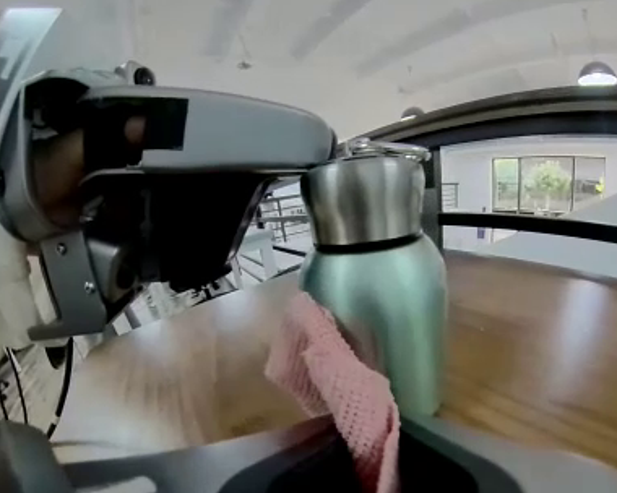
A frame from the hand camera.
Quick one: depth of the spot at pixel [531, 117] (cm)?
30.3 centimeters
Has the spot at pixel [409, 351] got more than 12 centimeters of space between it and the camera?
no
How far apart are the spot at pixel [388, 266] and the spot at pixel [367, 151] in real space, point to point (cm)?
4.7 centimeters
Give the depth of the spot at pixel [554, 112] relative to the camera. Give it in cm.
26.5 centimeters
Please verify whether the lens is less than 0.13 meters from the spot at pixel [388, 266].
yes
